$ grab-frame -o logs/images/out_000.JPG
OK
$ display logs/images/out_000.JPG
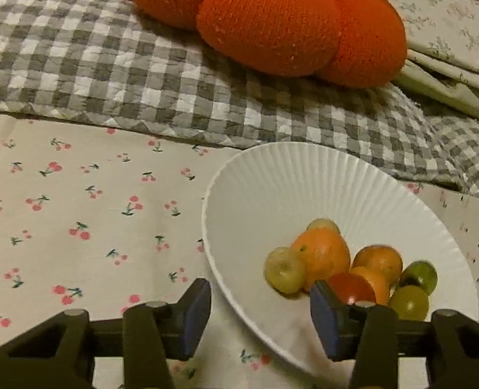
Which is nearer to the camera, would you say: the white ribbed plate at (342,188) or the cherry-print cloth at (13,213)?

the cherry-print cloth

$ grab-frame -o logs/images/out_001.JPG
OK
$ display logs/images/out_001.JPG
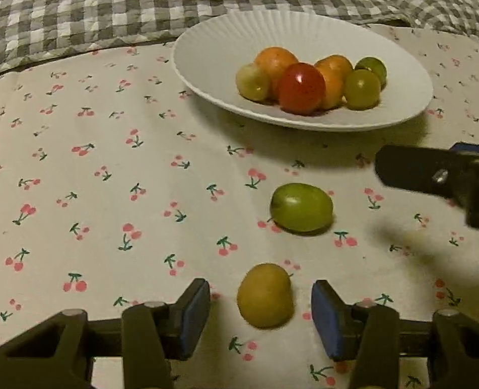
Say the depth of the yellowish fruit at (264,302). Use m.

approximately 0.158 metres

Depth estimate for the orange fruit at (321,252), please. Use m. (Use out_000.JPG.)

approximately 0.225 metres

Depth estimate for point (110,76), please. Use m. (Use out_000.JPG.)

approximately 0.298 metres

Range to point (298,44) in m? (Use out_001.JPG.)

approximately 0.345 metres

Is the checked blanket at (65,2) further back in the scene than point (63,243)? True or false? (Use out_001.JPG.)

true

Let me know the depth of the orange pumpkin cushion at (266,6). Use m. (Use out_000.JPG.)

approximately 0.288 metres

